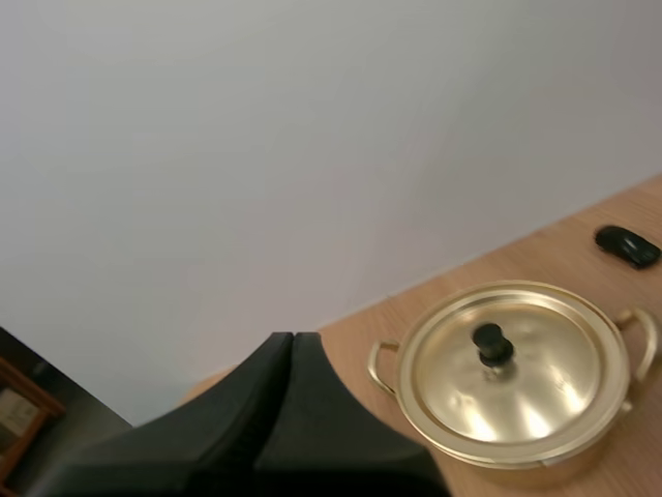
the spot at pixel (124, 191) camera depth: 44.5 centimetres
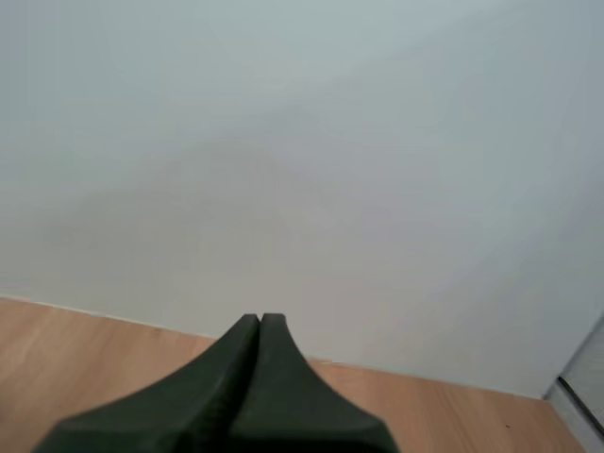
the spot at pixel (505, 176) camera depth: 36.8 centimetres
